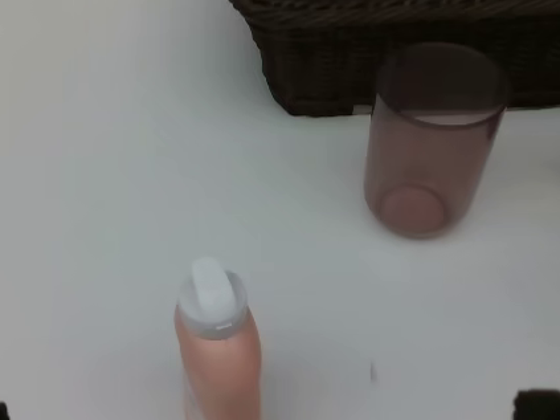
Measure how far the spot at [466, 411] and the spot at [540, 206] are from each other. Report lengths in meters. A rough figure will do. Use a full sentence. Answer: The direct distance between the spot at [466, 411] and the spot at [540, 206] works out to 0.15 meters.
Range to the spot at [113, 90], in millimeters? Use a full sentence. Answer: The estimated depth of the spot at [113, 90] from the camera is 558 millimeters.
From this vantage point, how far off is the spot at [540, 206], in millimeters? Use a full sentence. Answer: The spot at [540, 206] is at a depth of 497 millimeters.
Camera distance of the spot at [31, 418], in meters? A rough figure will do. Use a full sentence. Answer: The estimated depth of the spot at [31, 418] from the camera is 0.39 meters.
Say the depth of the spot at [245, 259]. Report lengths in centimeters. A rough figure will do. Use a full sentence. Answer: The range from the camera to the spot at [245, 259] is 46 centimeters.
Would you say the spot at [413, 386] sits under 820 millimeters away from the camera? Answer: yes
